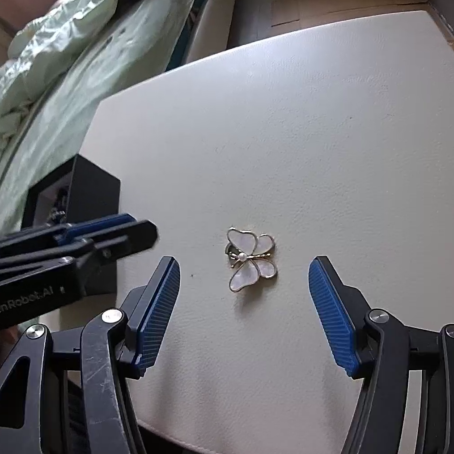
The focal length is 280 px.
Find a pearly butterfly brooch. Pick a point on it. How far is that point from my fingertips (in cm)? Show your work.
Where the fingertips would meet: at (243, 268), depth ≈ 12.9 cm
Pearly butterfly brooch: at (248, 251), depth ≈ 17.2 cm
Forward = object depth - fingertip depth = 17.2 - 12.9 = 4.3 cm
Right of the fingertips ≈ 0.4 cm
Down from the fingertips ≈ 0.1 cm
Distance = √(forward² + right² + down²) = √(4.3² + 0.4² + 0.1²) = 4.3 cm
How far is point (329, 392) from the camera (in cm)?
11.5
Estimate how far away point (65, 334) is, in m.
0.062
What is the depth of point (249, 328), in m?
0.151
